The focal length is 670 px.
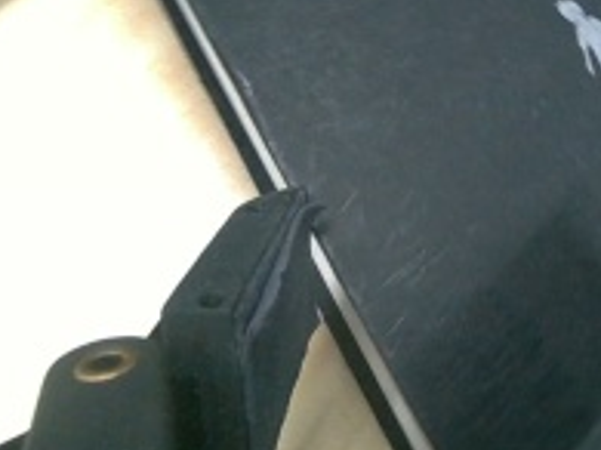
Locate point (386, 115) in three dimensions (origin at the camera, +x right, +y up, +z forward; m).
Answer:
(0.014, 0.018, 0.109)

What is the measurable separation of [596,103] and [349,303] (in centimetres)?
5.9

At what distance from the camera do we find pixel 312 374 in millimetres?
135

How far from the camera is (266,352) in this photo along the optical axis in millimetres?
76

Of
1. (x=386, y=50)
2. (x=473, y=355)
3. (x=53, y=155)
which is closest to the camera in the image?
(x=473, y=355)

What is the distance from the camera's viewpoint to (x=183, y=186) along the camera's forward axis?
14.7cm

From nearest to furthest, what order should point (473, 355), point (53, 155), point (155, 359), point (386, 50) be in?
1. point (155, 359)
2. point (473, 355)
3. point (386, 50)
4. point (53, 155)

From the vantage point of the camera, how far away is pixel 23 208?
0.471 ft

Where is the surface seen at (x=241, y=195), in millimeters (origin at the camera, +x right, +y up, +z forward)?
(-12, 6, 146)

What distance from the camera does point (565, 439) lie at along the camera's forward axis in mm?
88

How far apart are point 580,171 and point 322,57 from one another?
0.048m

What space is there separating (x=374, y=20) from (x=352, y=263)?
1.93 inches

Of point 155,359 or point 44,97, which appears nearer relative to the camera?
point 155,359

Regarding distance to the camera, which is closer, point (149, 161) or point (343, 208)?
point (343, 208)

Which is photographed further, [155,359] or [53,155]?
[53,155]

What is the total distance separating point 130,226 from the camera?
143mm

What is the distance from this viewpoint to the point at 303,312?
0.093 metres

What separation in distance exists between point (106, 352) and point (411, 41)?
7.6 centimetres

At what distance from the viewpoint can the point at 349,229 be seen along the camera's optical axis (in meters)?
0.100

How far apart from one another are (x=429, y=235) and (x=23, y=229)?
8.4 centimetres

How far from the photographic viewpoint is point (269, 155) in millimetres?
107

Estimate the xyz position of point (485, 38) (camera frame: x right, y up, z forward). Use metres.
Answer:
(0.034, 0.035, 0.119)
